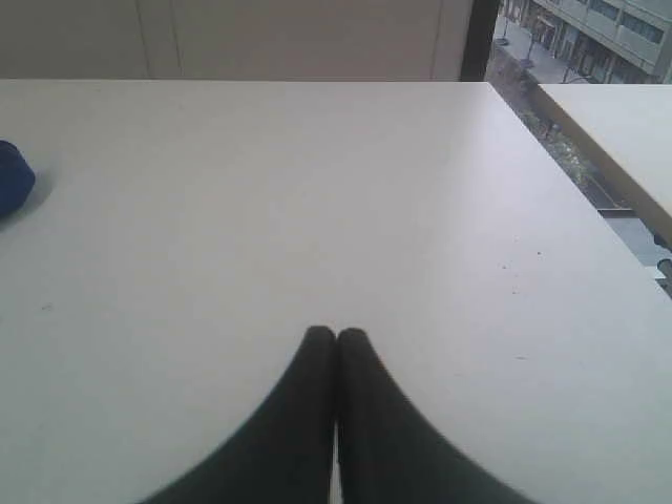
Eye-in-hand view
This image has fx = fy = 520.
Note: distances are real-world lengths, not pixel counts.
* **range pixel (625, 374) to pixel (236, 98):** 20.5 inches
* **camera range to pixel (208, 37):** 31.9 inches
* **depth reading for pixel (153, 193):** 18.3 inches
* **range to pixel (363, 364):** 3.9 inches
* **pixel (302, 141) / pixel (208, 37) distance:** 14.3 inches
* **closest to lens, pixel (314, 475) or pixel (625, 374):** pixel (314, 475)
* **pixel (302, 141) z distance from camera:** 22.0 inches
* **dist pixel (153, 193) to pixel (314, 475):** 17.1 inches
